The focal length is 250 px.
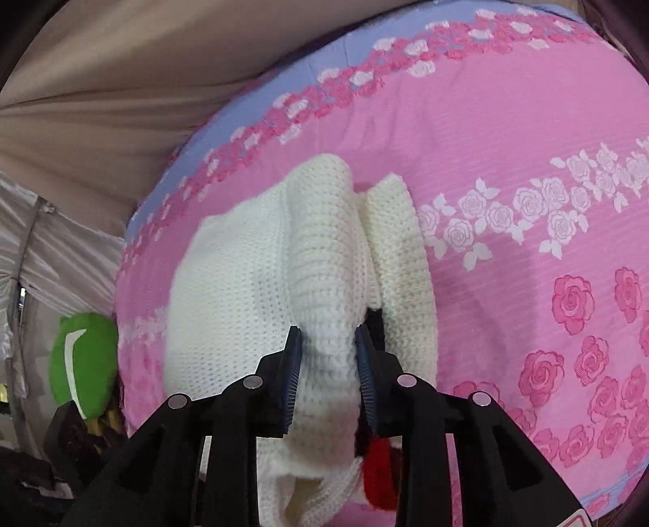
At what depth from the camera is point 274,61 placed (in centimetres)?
42.2

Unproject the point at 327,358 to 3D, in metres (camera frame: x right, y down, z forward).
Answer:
(0.003, 0.043, 0.119)

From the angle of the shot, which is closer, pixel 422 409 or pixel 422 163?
pixel 422 409

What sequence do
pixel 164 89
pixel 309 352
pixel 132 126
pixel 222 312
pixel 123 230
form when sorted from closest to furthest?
pixel 309 352, pixel 222 312, pixel 164 89, pixel 132 126, pixel 123 230

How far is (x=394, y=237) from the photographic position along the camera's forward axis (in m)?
0.166

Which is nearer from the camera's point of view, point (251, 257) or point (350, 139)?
point (251, 257)

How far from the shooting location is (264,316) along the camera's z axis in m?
0.167

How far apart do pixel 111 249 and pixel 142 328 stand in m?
0.548

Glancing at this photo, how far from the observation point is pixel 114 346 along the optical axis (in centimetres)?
51.9

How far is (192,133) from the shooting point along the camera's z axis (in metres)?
0.610

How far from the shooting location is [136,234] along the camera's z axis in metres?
0.628

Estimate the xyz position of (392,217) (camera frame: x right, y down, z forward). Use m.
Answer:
(0.050, -0.039, 0.171)

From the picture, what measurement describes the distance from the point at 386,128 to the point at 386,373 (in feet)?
0.771

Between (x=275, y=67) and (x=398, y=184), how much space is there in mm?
530

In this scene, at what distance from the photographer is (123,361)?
465mm

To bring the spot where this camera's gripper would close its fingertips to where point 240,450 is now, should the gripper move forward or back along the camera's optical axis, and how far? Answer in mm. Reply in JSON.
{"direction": "back", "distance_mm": 79}

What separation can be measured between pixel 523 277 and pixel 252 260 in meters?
0.201

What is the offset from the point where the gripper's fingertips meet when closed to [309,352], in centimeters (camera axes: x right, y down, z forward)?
(-0.8, 0.6, -0.3)

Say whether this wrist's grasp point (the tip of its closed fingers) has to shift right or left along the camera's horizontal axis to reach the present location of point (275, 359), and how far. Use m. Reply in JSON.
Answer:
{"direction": "left", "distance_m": 0.021}

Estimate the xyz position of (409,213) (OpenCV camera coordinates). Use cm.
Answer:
(6.3, -4.3, 16.9)

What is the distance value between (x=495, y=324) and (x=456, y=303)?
0.103 ft

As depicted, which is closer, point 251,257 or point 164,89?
point 251,257

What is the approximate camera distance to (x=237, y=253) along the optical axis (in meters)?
0.203

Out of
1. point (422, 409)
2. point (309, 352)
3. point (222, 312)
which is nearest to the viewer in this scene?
point (422, 409)

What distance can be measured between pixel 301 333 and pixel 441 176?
0.533 ft

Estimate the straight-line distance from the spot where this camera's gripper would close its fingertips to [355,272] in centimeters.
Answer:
4.2

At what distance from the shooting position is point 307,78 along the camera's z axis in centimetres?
33.1
